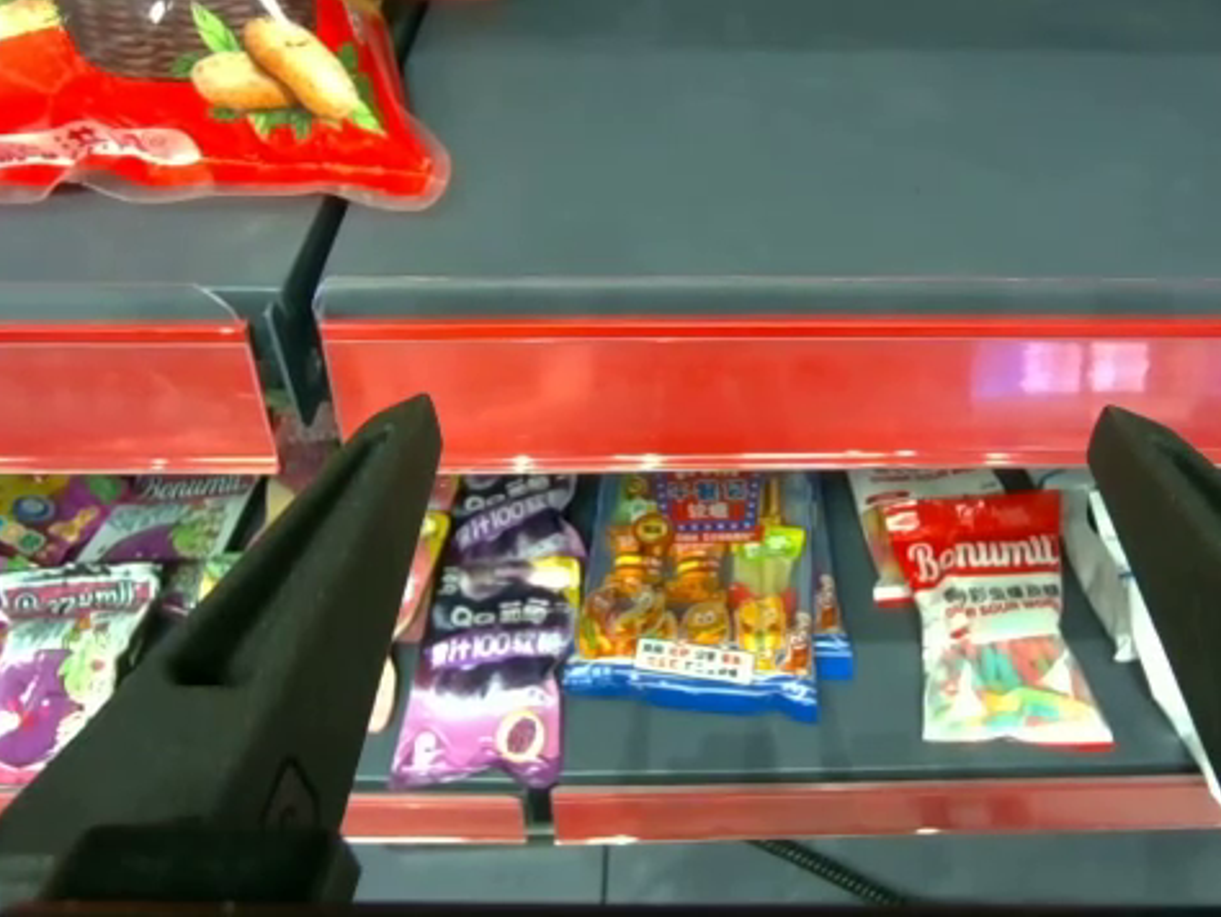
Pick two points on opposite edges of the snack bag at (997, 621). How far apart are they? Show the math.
True span ≈ 16.5 cm
Edges: (976, 498), (1017, 737)
Span in pixels = √((1017 - 976)² + (737 - 498)²) = 242 px
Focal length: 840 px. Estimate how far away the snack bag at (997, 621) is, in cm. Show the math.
Distance = focal length · true span / span in pixels = 840 · 16.5 / 242 = 57.3 cm
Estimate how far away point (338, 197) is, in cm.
22.3
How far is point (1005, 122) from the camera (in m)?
0.249
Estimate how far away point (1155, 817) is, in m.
0.529
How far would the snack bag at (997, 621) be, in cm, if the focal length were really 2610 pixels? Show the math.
Distance = focal length · true span / span in pixels = 2610 · 16.5 / 242 = 178.0 cm
